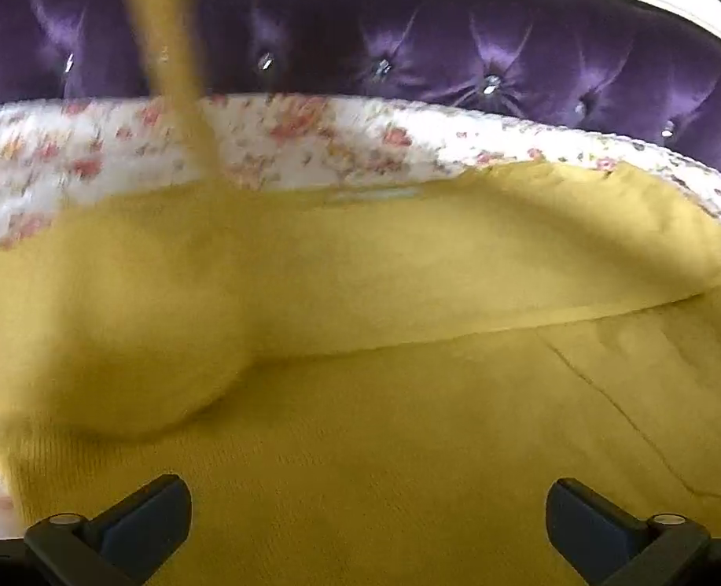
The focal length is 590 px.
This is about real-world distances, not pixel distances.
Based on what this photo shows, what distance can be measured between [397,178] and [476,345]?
0.539 feet

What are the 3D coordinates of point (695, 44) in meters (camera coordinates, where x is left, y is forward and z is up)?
(-0.312, 0.453, 0.243)

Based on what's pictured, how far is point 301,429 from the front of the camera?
7.00 inches

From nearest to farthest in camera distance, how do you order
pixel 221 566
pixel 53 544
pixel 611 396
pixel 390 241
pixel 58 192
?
1. pixel 53 544
2. pixel 221 566
3. pixel 611 396
4. pixel 390 241
5. pixel 58 192

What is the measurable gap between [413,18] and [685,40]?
25.8 cm

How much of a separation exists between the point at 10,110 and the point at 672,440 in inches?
19.70

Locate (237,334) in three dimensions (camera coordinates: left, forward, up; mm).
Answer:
(44, 209, -15)

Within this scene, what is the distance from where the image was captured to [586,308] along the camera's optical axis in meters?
0.252

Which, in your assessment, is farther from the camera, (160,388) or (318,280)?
(318,280)

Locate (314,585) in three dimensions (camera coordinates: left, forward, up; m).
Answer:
(0.012, 0.133, -0.073)

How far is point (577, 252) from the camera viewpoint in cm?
29.5

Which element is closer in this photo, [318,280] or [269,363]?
[269,363]

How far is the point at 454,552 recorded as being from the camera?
0.476ft

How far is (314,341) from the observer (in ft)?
0.693

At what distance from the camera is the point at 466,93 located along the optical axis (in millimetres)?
470

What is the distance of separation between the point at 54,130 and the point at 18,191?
0.315 feet

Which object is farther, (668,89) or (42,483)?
(668,89)

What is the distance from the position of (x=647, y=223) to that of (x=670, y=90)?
0.212 m

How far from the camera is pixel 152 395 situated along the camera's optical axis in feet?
0.589

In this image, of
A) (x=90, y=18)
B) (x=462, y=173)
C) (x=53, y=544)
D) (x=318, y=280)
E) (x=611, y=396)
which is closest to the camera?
(x=53, y=544)

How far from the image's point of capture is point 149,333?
202mm

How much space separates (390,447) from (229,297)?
0.300 feet

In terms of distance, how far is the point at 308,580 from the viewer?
0.440 feet
